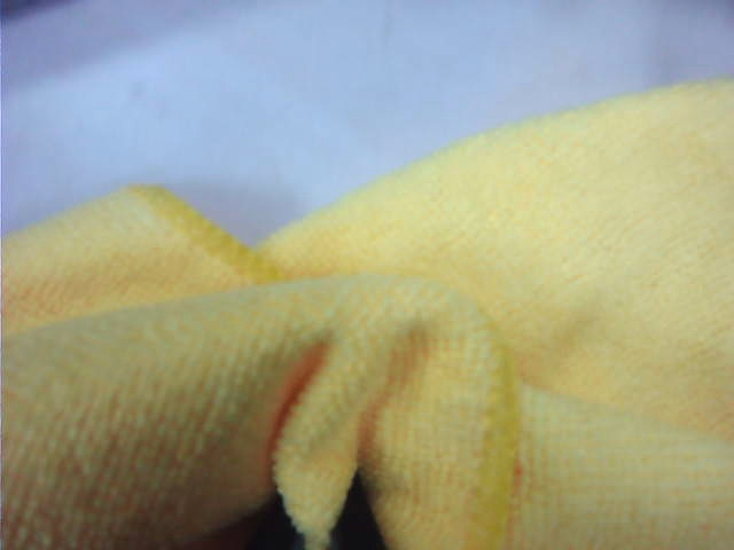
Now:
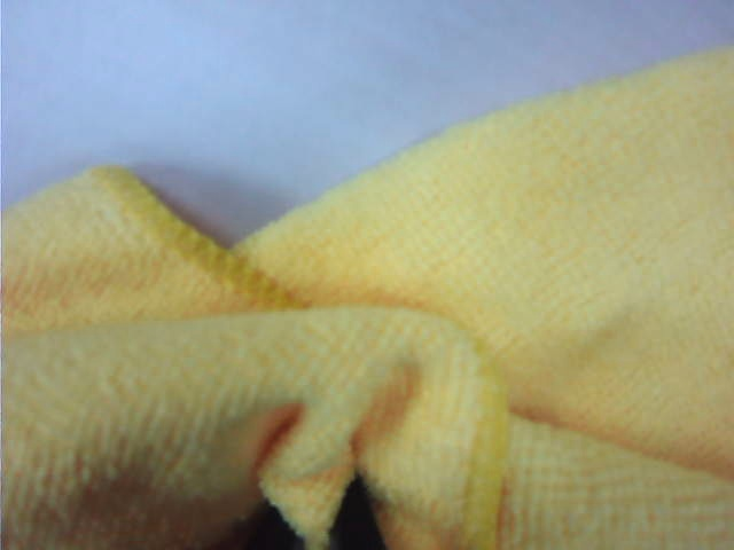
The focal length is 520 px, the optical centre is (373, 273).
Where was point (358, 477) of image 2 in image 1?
moved
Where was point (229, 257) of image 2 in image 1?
moved
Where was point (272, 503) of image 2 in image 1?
moved
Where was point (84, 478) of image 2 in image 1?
moved
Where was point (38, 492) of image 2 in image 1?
moved
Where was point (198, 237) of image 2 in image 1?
moved
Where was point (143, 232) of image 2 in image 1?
moved
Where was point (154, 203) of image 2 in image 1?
moved
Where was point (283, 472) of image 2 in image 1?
moved
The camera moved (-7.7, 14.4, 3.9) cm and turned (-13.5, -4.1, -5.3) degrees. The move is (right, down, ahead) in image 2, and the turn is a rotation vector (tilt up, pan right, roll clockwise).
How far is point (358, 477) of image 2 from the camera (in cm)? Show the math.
Same point in image 1: it moved, so can't triangulate
Depth by eye ≈ 7.8 cm
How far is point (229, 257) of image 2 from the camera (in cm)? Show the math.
Same point in image 1: it moved, so can't triangulate
Depth by eye ≈ 9.3 cm
